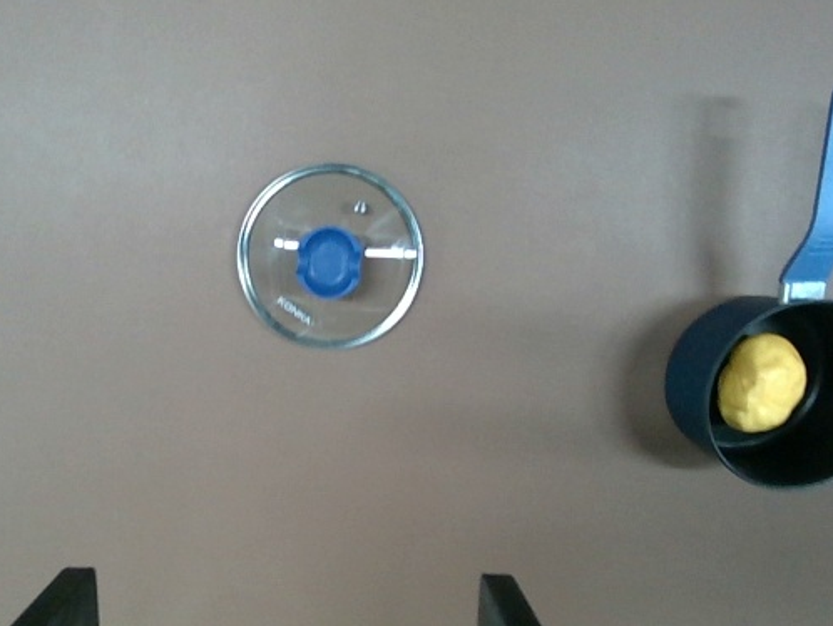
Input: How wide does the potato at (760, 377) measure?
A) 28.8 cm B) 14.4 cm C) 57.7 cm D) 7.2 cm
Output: D)
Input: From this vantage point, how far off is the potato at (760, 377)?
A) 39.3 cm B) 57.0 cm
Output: B)
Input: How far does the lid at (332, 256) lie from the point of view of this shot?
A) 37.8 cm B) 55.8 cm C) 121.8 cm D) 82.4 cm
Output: B)
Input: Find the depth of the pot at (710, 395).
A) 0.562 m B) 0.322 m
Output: A)
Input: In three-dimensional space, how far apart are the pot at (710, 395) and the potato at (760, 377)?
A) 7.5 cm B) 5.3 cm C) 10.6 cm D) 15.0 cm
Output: B)
